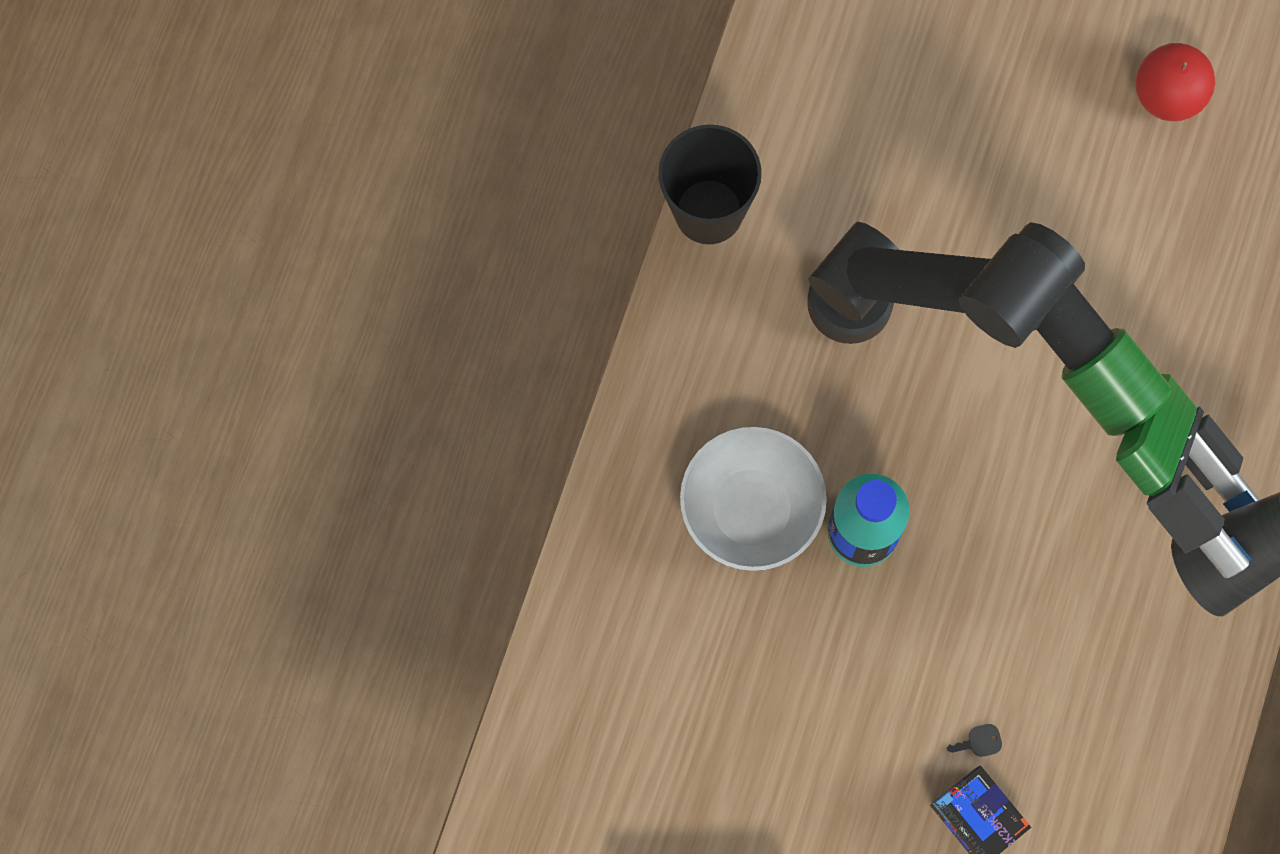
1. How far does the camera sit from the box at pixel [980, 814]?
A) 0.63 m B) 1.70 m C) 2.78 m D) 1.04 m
B) 1.70 m
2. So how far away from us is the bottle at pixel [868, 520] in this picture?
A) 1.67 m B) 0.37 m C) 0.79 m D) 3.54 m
A) 1.67 m
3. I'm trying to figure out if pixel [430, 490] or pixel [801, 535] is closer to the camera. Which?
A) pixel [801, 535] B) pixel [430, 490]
A) pixel [801, 535]
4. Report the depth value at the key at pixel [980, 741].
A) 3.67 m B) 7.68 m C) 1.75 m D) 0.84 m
C) 1.75 m
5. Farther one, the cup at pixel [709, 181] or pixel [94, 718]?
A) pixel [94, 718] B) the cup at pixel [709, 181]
A) pixel [94, 718]
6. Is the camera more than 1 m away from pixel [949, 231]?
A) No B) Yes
B) Yes
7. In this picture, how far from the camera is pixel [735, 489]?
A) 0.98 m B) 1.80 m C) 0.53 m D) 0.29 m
B) 1.80 m
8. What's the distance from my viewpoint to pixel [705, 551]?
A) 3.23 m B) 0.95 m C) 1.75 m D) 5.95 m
C) 1.75 m
